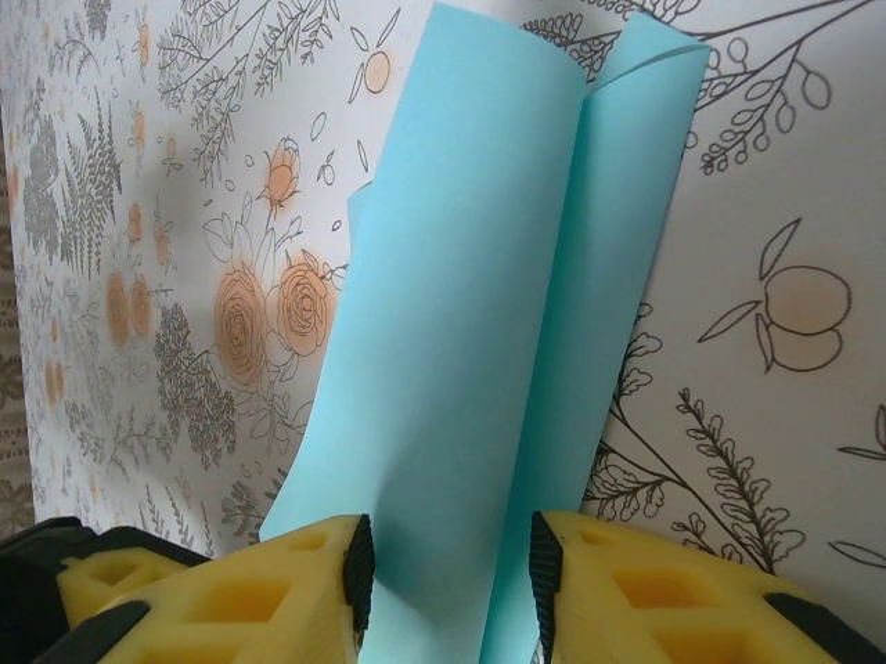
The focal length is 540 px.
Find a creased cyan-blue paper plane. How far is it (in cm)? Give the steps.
Pixel: (410, 443)
Edge pixels: (343, 294), (610, 372)
Size in pixels = √((610 - 343)² + (372 - 294)²) = 278 px
Actual size ≈ 4.7 cm
Distance from the camera = focal length × actual size / size in pixels = 540 × 4.7 / 278 = 9.1 cm
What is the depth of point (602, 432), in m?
0.089
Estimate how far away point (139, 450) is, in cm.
27.3
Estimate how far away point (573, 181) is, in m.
0.085
